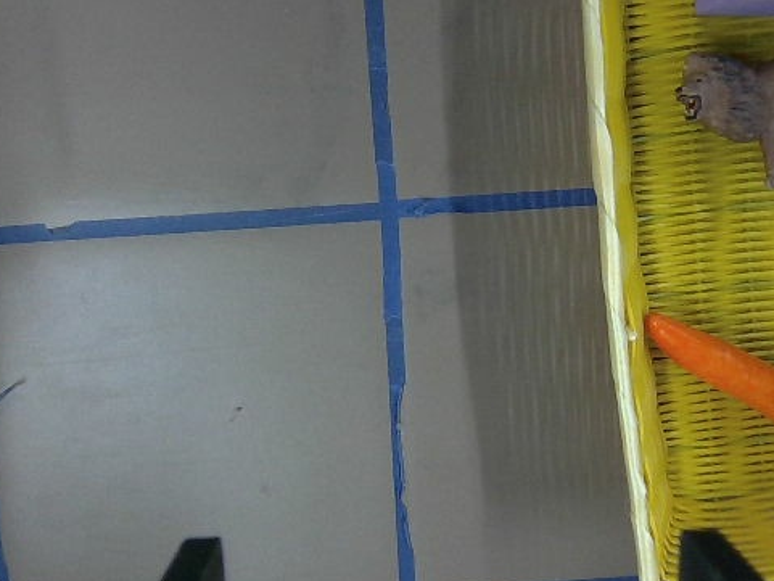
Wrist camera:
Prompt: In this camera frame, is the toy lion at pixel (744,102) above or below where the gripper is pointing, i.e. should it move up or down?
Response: Up, in the image.

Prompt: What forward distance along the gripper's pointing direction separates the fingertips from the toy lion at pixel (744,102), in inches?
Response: Still 8.8 inches.

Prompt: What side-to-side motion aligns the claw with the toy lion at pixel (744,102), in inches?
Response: About 6.3 inches right, I think.

